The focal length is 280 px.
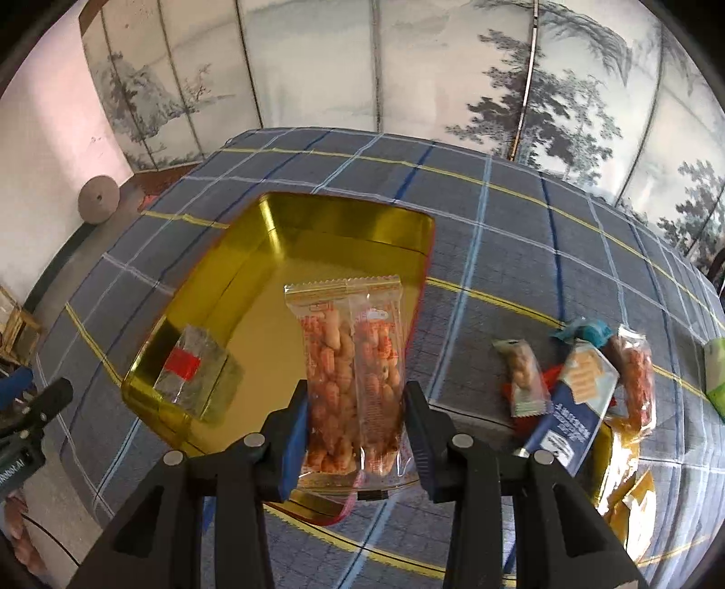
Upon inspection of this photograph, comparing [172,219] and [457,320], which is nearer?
[457,320]

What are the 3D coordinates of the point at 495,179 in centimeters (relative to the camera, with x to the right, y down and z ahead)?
(20.9, -20.3, 35.0)

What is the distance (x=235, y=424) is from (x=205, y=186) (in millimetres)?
397

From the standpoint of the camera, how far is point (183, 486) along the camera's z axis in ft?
0.170

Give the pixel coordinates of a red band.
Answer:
(181,362)

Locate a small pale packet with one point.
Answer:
(521, 378)

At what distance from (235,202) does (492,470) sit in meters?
0.396

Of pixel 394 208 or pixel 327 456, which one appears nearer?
pixel 327 456

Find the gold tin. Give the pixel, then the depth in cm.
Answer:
(254, 254), 26.8 cm

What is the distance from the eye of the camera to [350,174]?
1.172 feet

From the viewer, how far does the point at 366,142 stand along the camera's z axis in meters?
0.428

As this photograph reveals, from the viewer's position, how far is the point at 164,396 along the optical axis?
15.3cm

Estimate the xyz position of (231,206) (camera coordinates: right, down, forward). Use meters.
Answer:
(-0.171, -0.145, 0.332)

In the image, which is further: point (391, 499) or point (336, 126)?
point (336, 126)

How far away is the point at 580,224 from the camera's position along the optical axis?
0.295m

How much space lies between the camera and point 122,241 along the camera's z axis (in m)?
0.326

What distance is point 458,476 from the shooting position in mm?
65

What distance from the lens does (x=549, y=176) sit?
14.58 inches

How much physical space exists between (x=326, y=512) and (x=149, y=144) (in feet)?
6.537

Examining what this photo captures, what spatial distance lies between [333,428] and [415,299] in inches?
5.95
